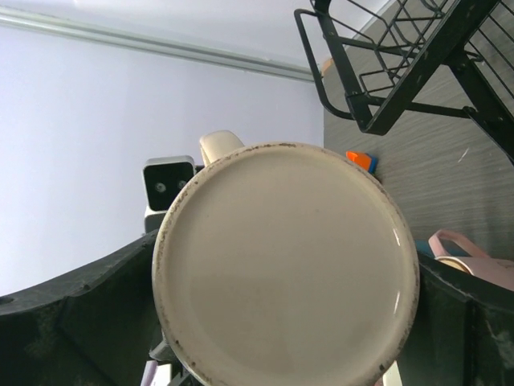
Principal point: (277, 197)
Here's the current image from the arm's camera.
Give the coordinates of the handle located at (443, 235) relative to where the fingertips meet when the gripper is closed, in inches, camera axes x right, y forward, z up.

7.7, 9.9, -1.0

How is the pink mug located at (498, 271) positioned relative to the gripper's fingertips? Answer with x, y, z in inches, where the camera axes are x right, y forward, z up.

8.7, 7.6, -2.2

